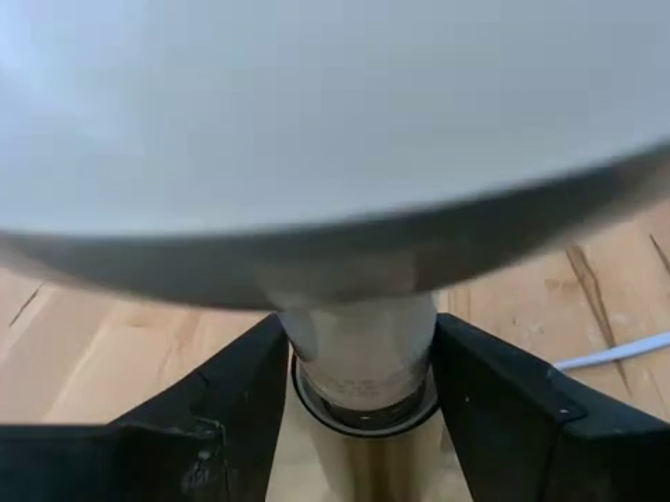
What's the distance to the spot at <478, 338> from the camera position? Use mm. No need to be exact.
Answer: 89 millimeters
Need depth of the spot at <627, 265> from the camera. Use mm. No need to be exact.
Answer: 227 millimeters
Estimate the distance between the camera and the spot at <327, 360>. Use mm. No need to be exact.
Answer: 87 millimeters
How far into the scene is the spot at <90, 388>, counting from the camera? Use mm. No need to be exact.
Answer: 210 millimeters
